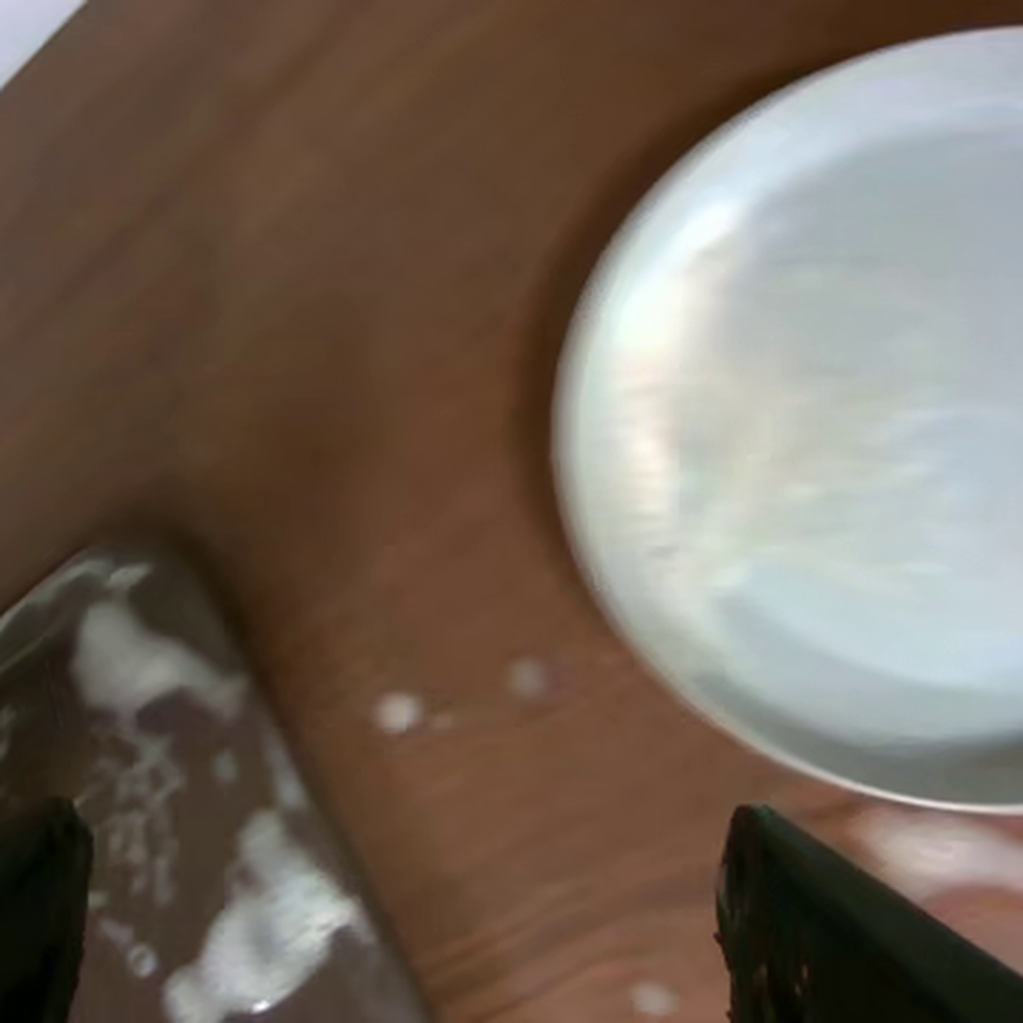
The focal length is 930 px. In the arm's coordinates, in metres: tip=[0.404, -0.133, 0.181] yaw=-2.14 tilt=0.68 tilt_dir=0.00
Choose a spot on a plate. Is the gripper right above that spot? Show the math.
Plate: at (939, 402)
Going straight down, the gripper lands at: (662, 712)
Offset right in the picture ≈ 0.075 m
Offset up in the picture ≈ 0.083 m
Picture right, in the arm's axes = (cos(yaw), sin(yaw)) = (cos(-2.14), sin(-2.14)) = (-0.539, -0.842)
Picture up, in the arm's axes = (-sin(yaw), cos(yaw)) = (0.842, -0.539)
Move = offset right × picture right + offset up × picture up = 0.075 × (-0.539, -0.842) + 0.083 × (0.842, -0.539) = (0.029, -0.108) m
Goal = tip + move = (0.404, -0.133) + (0.029, -0.108) = (0.433, -0.241) m
Length of the move = √(0.029² + (-0.108)²) = 0.112 m
Lined up (within 0.02 m)? 0.112 ≥ 0.02, so no
